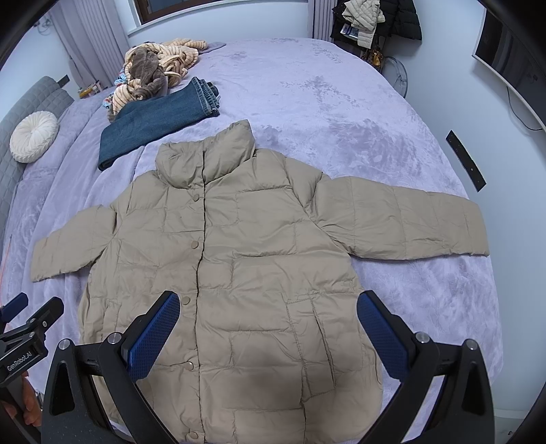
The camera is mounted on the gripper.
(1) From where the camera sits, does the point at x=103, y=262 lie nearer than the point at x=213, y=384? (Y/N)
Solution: N
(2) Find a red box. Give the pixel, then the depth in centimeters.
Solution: I don't see the red box anywhere in the frame.
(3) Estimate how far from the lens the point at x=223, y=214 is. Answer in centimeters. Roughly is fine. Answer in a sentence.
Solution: It's roughly 38 cm from the lens.
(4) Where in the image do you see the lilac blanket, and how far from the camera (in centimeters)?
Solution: x=358, y=113, 50 cm
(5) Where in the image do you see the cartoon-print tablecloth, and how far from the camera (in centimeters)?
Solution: There isn't a cartoon-print tablecloth in this view.
